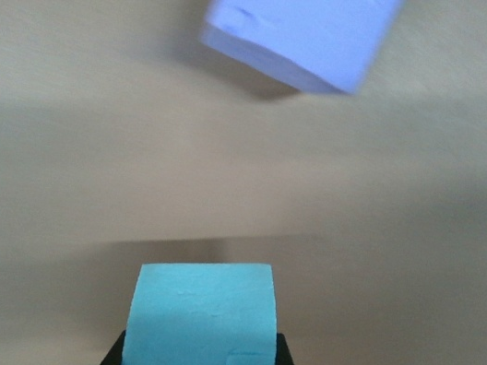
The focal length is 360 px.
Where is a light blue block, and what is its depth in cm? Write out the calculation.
Location: (198, 355)
Edge pixels: (123, 353), (275, 353)
Apparent size = 275 − 123 = 152 px
Actual size ≈ 5.4 cm
Distance from the camera = focal length × actual size / apparent size = 360 × 5.4 / 152 = 12.8 cm
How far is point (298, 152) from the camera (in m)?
0.20
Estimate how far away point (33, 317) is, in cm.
22.2
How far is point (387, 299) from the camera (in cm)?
24.0
